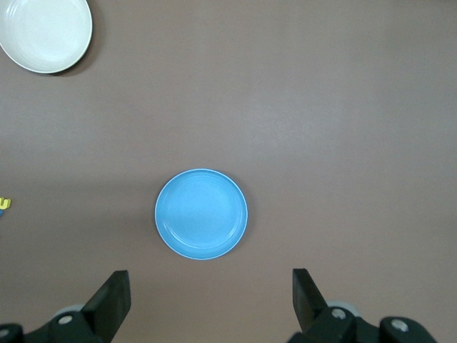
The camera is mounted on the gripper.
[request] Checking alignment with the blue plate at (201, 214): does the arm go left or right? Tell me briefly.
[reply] To bring the tool in line with the blue plate at (201, 214), nudge it left.
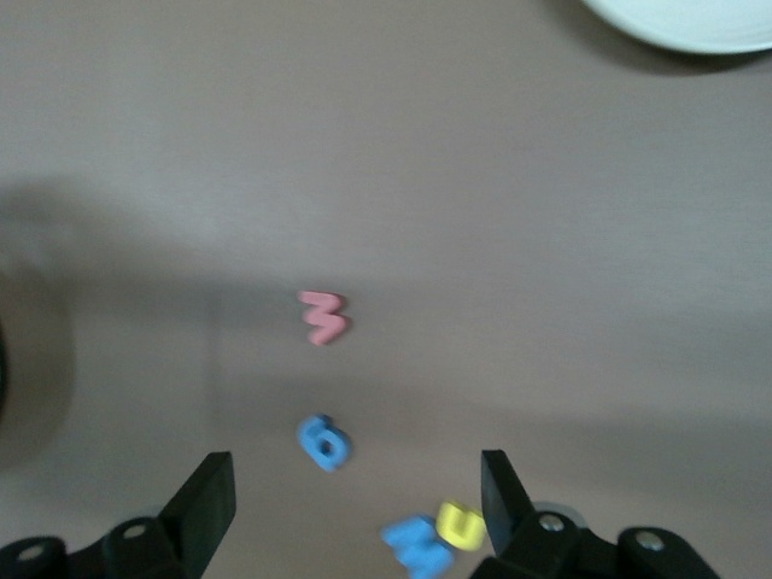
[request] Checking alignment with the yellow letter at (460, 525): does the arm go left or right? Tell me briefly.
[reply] To bring the tool in line with the yellow letter at (460, 525), nudge it right.
